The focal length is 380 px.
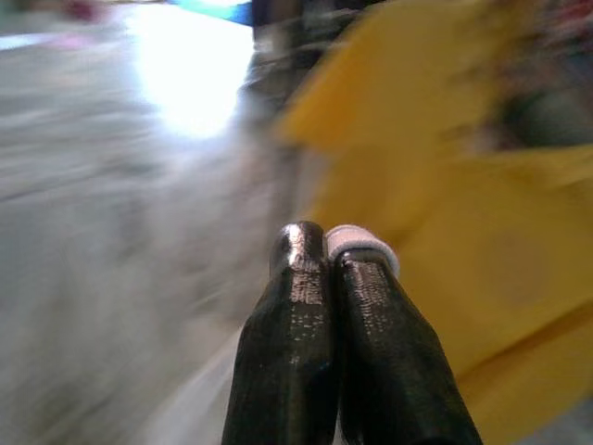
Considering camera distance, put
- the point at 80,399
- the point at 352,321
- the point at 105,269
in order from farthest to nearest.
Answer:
1. the point at 105,269
2. the point at 80,399
3. the point at 352,321

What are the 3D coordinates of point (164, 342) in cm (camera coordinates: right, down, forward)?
(-29.7, 26.5, 81.8)

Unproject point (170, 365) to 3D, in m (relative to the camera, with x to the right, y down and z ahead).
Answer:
(-0.276, 0.305, 0.792)

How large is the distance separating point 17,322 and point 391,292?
3.203 feet

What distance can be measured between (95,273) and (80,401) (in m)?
0.283

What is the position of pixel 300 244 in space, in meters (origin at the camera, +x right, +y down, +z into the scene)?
(0.000, 0.005, 0.079)

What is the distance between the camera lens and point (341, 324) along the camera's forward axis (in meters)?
0.065

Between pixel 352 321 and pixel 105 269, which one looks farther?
pixel 105 269

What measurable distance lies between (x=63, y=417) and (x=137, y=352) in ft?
0.546

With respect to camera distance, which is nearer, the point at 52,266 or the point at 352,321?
the point at 352,321

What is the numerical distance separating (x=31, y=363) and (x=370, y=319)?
0.933 meters

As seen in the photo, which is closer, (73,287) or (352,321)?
(352,321)

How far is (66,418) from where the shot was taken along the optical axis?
72.4 centimetres

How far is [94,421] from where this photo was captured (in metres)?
0.727

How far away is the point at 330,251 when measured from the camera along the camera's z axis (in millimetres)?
81

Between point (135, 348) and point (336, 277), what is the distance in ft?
2.794

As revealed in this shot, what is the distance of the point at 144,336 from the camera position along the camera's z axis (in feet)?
2.688

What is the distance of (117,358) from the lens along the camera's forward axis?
2.578 feet

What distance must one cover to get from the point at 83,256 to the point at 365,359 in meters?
1.012

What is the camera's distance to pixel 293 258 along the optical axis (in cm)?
7.4

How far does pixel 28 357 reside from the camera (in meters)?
0.764

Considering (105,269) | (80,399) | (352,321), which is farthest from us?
(105,269)

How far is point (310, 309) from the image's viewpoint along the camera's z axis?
6.2 cm
